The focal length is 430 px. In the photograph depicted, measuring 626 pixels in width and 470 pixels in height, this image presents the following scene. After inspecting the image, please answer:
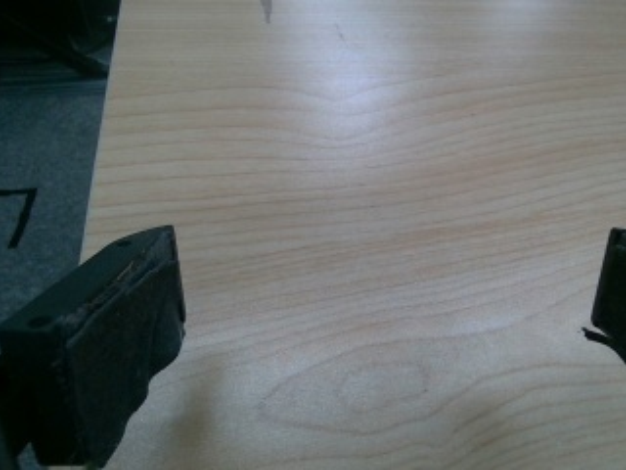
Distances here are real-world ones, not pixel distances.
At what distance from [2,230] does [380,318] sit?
1037 millimetres

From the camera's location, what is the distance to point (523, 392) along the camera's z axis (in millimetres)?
109

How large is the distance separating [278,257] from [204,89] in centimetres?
8.9

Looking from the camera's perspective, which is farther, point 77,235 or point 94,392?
point 77,235

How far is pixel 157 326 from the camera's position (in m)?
0.083

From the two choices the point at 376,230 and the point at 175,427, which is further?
the point at 376,230

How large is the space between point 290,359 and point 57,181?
3.500ft

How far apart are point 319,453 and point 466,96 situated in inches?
6.21

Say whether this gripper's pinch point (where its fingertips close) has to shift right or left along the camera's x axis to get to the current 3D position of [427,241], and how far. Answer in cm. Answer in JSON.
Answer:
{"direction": "right", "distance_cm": 2.0}

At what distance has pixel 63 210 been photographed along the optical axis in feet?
3.131

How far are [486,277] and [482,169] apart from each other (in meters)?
0.049

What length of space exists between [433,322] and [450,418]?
0.086 ft

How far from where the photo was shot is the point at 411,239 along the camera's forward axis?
13.8 centimetres

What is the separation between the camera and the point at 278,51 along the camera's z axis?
0.198m

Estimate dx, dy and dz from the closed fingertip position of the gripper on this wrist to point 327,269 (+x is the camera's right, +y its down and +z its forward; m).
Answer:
(-0.013, 0.003, 0.018)

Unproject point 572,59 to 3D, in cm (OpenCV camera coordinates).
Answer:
(13.5, -9.1, 21.0)

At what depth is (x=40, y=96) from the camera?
1.169m

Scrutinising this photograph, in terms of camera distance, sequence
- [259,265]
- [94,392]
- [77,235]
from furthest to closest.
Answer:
[77,235], [259,265], [94,392]

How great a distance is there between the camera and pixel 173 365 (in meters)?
0.111

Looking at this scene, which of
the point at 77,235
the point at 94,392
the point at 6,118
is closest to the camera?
the point at 94,392

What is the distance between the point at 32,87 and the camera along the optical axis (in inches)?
46.93

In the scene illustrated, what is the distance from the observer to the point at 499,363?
4.48 inches

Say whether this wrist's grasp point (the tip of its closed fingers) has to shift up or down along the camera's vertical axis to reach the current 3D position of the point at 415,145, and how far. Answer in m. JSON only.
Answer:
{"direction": "up", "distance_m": 0.043}

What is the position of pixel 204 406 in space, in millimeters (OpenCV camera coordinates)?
(-26, 42, 106)

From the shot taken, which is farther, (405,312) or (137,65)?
(137,65)

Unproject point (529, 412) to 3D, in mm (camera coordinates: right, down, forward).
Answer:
(56, 46, 106)

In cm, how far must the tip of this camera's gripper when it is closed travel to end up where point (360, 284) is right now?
1.7
